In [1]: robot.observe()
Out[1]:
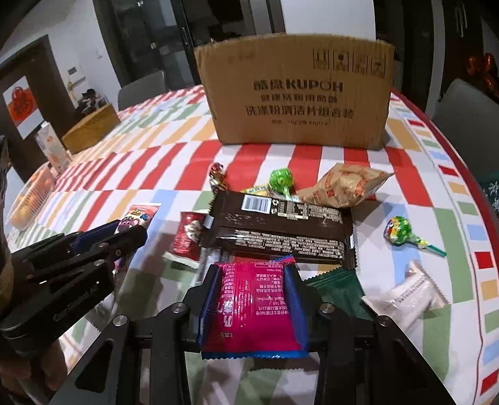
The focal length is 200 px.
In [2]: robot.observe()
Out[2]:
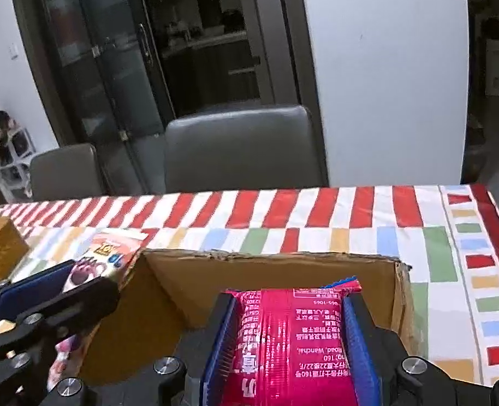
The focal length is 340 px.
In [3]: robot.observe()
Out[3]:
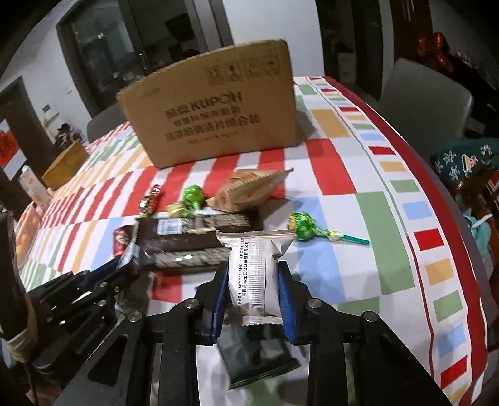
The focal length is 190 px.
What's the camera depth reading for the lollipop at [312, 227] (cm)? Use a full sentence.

The lollipop at [312, 227] lies at roughly 16 centimeters from the camera.

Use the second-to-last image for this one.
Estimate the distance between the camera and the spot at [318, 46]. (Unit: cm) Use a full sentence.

The camera is separated from the spot at [318, 46] by 114 centimeters.

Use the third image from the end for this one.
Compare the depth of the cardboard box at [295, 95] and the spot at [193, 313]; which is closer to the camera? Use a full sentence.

Weighing the cardboard box at [295, 95] against the spot at [193, 313] for camera distance, the nearer is the spot at [193, 313].

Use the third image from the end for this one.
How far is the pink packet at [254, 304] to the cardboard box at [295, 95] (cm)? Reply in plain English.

Straight-line distance, the pink packet at [254, 304] to the cardboard box at [295, 95]: 22 centimeters.

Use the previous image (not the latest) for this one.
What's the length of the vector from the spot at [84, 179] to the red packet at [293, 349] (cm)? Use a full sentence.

Measured point to point, the spot at [84, 179] and the red packet at [293, 349] are 89 centimeters apart.

